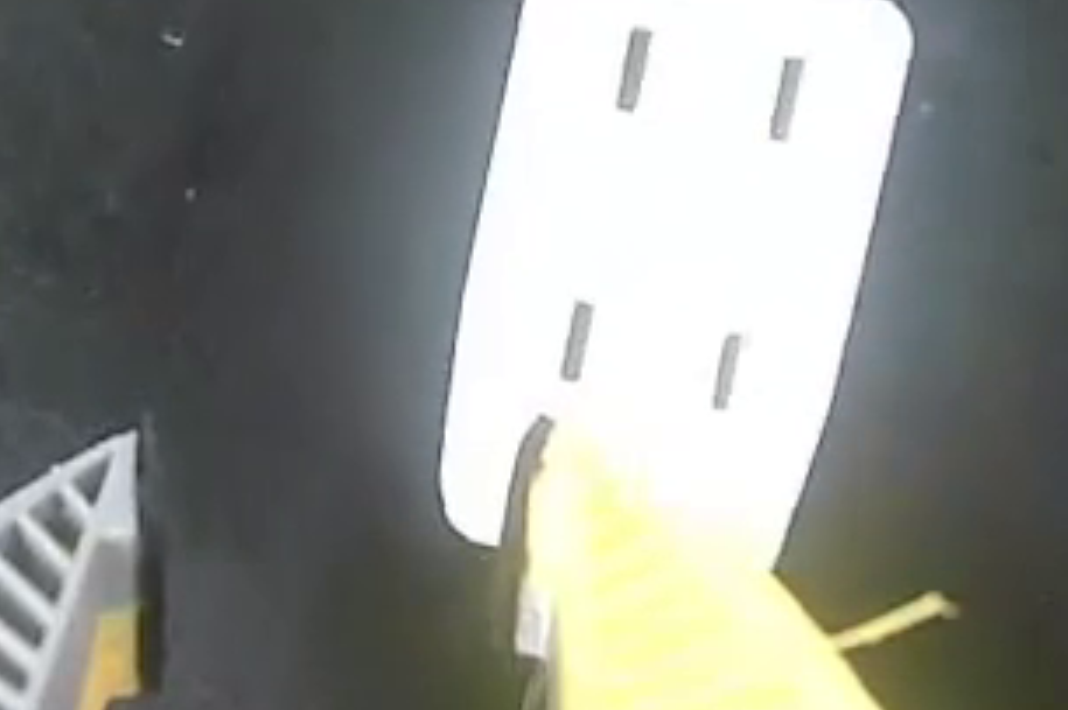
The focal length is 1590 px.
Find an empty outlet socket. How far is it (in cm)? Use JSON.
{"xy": [677, 267], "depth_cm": 14.2}
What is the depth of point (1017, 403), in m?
0.144
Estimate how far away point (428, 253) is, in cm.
14.4
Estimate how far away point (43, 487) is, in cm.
11.5
